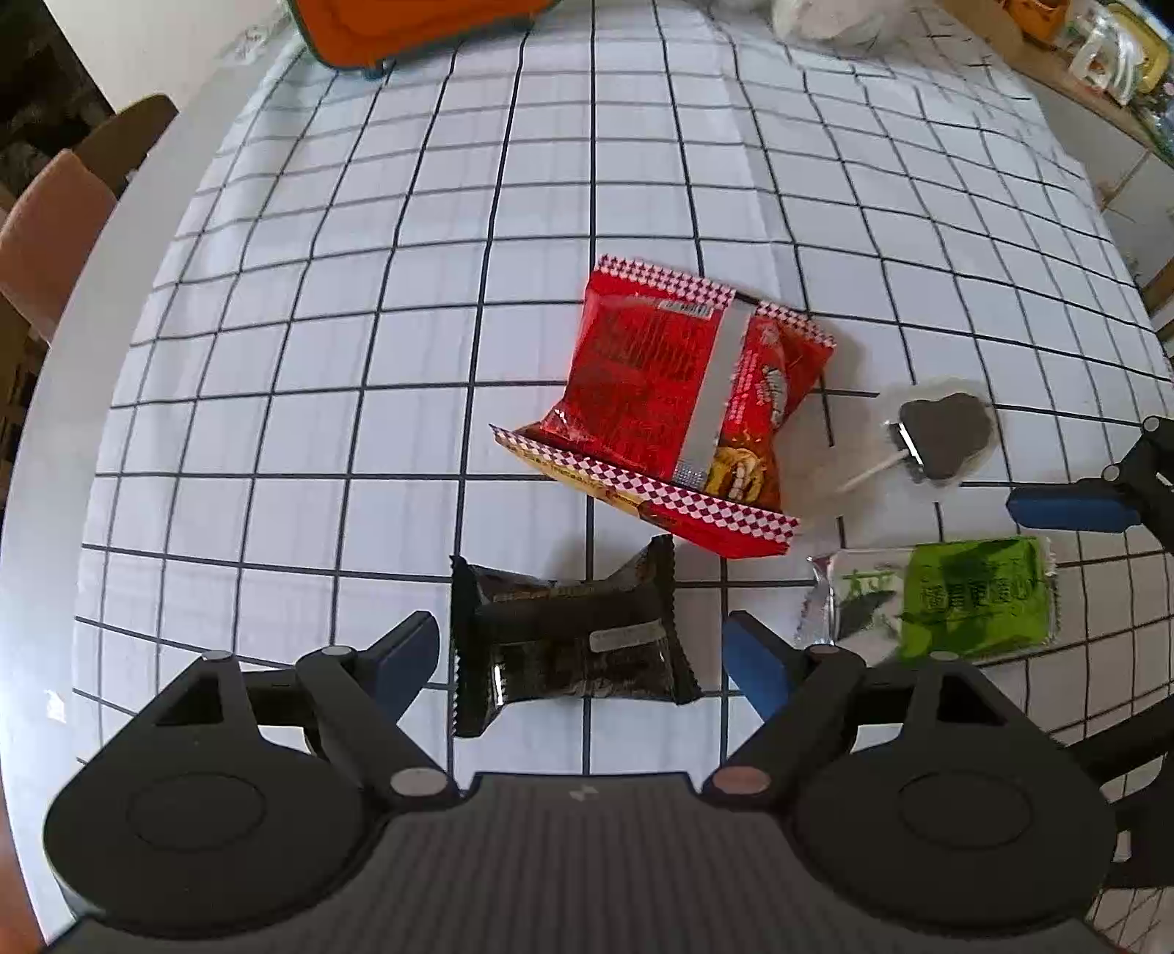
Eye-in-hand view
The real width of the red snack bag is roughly 0.075 m.
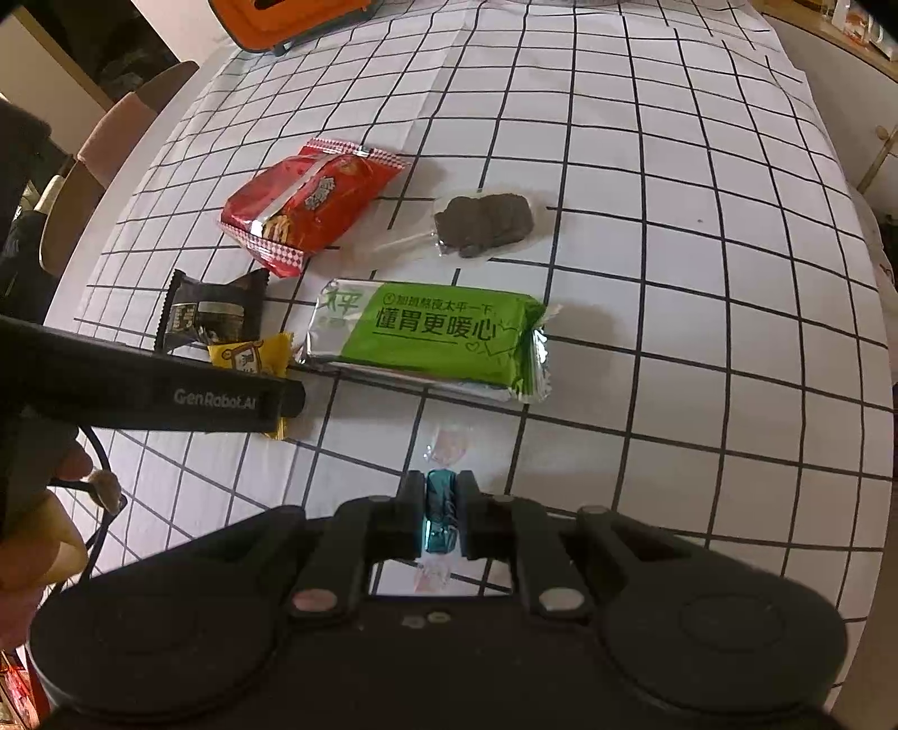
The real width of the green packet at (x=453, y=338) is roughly 0.047 m.
